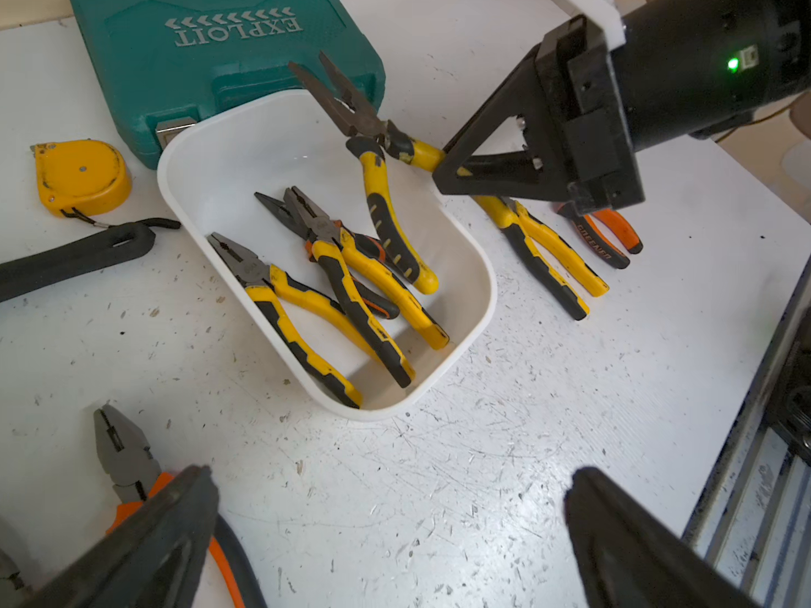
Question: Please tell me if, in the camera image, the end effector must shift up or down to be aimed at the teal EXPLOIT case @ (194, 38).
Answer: Up.

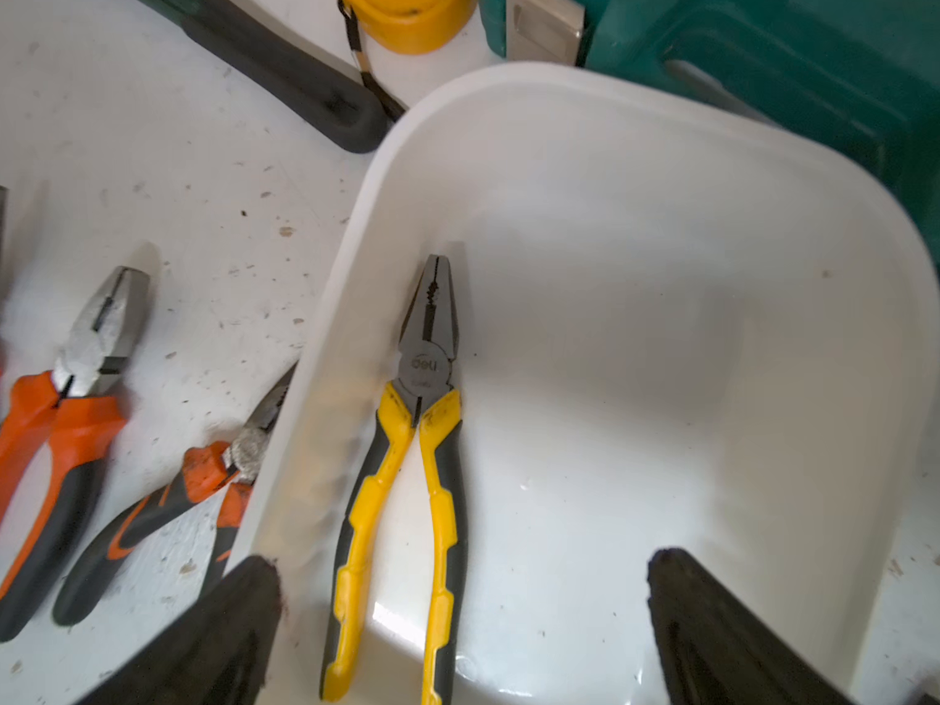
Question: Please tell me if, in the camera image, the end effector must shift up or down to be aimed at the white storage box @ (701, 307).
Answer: Up.

